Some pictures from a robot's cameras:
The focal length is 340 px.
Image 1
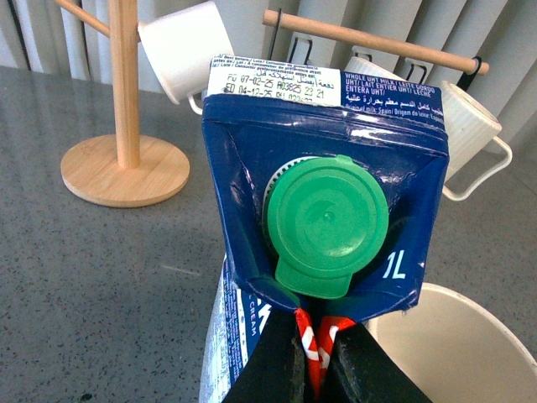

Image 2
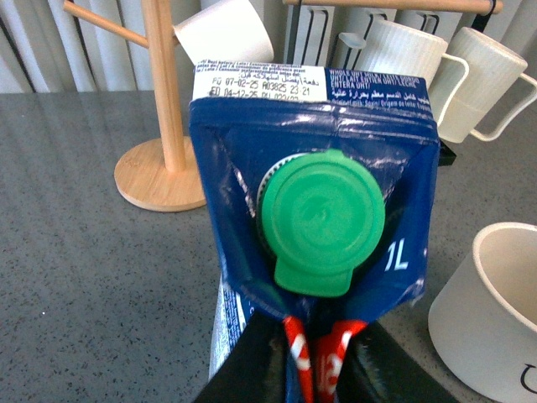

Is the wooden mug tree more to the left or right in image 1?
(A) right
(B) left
B
